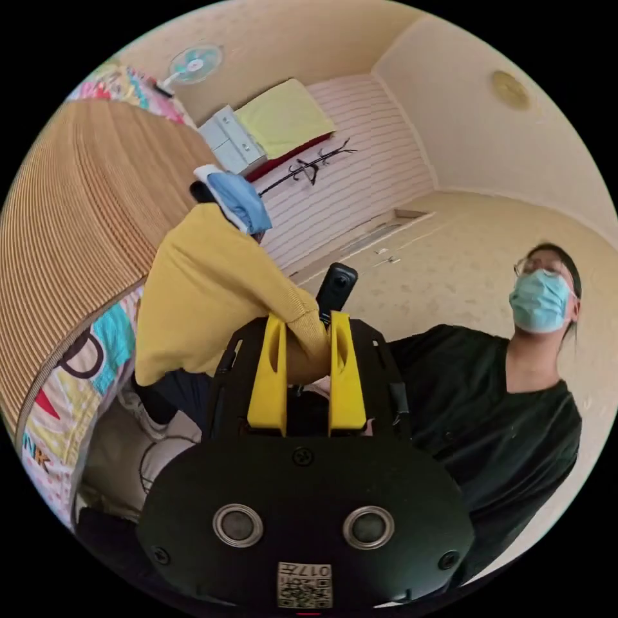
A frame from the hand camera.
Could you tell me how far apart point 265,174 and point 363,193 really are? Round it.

approx 142 cm

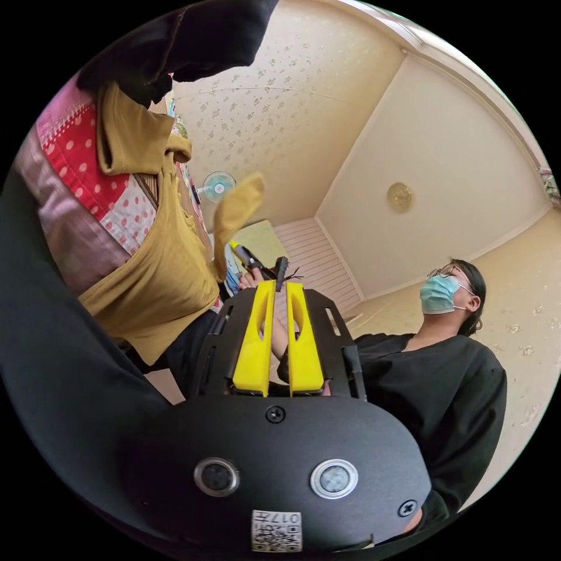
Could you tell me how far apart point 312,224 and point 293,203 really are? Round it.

approx 95 cm

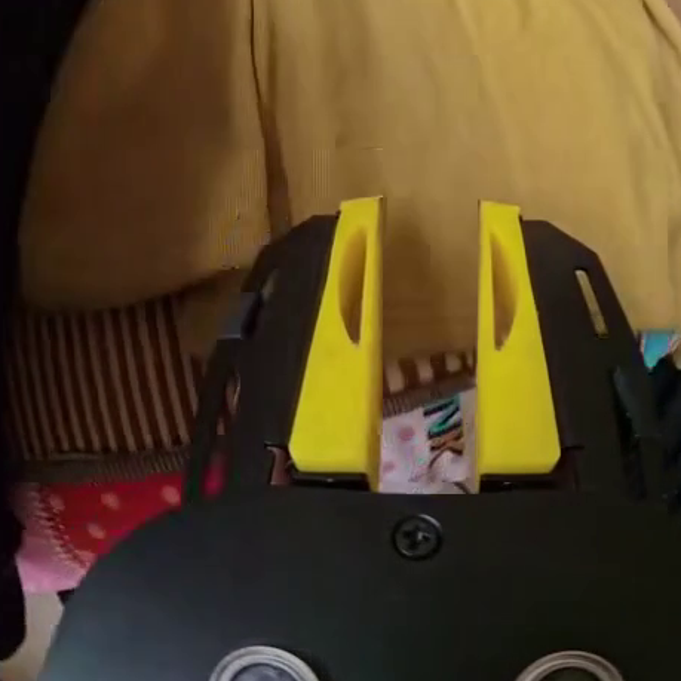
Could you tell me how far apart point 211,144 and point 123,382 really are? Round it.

approx 12 cm

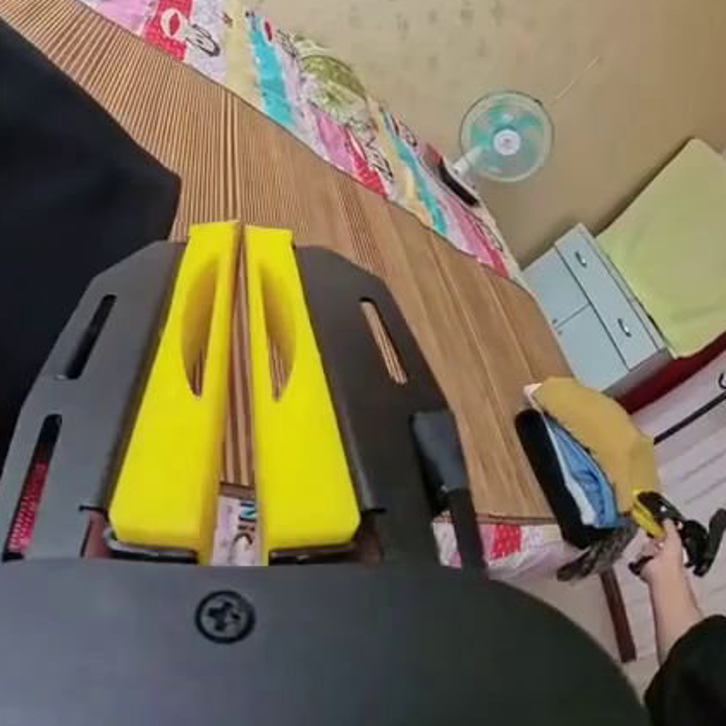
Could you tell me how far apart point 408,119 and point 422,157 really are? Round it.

approx 26 cm

